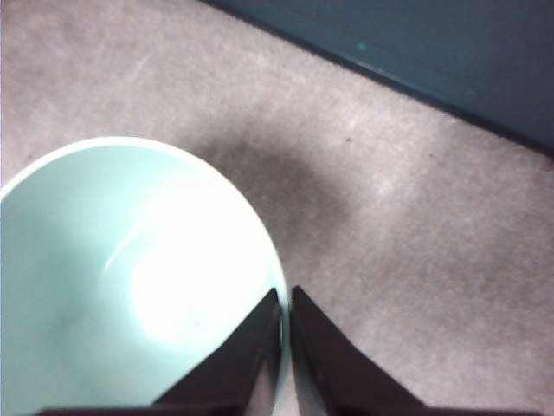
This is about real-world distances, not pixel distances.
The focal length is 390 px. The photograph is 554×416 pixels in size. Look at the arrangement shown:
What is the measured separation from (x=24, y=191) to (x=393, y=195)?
0.14m

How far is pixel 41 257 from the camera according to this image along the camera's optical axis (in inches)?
5.94

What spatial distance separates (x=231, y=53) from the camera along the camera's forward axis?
0.18m

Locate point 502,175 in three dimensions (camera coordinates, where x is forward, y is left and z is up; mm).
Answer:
(155, -86, 12)

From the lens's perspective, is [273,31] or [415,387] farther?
[273,31]

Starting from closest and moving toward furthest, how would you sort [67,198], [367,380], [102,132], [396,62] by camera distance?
[367,380] → [67,198] → [396,62] → [102,132]

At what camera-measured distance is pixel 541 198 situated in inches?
5.96

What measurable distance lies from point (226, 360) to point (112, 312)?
0.11 meters

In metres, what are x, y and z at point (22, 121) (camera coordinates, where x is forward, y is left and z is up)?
(0.204, 0.136, 0.044)

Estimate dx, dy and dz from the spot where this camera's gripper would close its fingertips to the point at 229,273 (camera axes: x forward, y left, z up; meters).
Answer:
(0.040, 0.024, 0.002)

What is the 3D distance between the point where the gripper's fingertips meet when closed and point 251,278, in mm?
37

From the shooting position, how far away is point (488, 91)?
0.511 feet

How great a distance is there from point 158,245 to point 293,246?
0.06m

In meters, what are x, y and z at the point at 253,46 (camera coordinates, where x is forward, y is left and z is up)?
(0.183, 0.014, 0.075)

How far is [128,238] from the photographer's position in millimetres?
169

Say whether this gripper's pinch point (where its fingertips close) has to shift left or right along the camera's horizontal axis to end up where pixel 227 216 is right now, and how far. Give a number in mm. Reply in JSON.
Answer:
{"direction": "left", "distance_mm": 24}

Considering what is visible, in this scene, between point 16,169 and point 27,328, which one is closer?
point 27,328

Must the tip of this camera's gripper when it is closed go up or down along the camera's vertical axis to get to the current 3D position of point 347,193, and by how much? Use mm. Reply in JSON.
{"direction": "up", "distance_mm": 35}

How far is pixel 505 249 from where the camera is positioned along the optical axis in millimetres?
152

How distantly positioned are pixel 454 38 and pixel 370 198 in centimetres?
7.4

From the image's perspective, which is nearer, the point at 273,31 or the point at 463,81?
the point at 463,81

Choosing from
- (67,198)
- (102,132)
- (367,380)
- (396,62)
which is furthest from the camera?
(102,132)

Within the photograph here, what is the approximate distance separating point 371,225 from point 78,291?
12.6 cm

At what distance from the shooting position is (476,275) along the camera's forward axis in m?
0.15

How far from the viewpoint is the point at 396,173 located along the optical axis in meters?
0.16

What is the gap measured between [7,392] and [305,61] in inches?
6.87

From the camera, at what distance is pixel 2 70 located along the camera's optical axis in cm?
21.1
